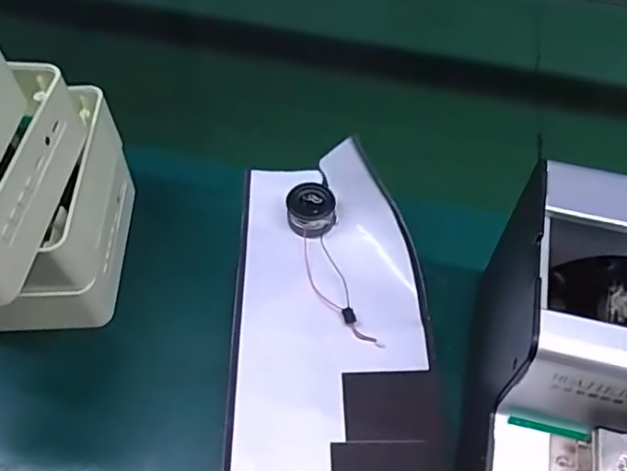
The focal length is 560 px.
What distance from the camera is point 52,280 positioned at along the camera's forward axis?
0.334m

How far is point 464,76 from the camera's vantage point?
23.95 inches

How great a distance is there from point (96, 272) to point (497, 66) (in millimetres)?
475

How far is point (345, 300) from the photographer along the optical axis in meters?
0.406

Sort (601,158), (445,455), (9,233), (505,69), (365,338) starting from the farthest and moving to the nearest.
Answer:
(505,69) > (601,158) > (365,338) > (445,455) > (9,233)

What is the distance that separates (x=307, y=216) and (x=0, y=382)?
0.246 m

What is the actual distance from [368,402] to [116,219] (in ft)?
0.756

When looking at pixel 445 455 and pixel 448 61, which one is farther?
pixel 448 61

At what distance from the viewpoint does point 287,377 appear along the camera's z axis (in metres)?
0.368

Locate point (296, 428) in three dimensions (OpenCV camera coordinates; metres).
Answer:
(-0.010, 0.122, 0.347)

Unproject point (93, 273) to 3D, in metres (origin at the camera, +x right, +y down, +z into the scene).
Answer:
(-0.144, 0.025, 0.369)

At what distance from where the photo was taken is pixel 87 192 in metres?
0.362

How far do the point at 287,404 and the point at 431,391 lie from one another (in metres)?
0.097

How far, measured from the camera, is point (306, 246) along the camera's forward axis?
1.438 feet

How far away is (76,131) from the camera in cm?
36.1

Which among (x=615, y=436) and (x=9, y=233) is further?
(x=9, y=233)

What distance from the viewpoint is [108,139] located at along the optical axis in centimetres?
40.6

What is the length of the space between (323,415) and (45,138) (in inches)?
9.31

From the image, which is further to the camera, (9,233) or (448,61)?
(448,61)

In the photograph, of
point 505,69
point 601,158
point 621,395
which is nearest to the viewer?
point 621,395

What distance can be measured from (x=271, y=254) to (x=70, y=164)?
0.155m

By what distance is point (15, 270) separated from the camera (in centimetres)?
30.4

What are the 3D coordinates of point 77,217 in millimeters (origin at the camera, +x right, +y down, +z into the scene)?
(-145, -10, 350)
